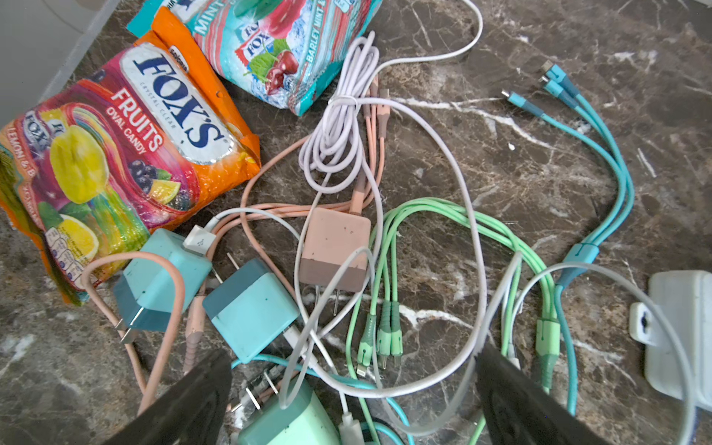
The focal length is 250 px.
Looking at a transparency of this image from the side where it reads correctly, is the candy bag located at (117, 158) to the left or right?

left

If you kept only the pixel columns with index below width / 2, would the candy bag located at (117, 158) still be visible?

yes

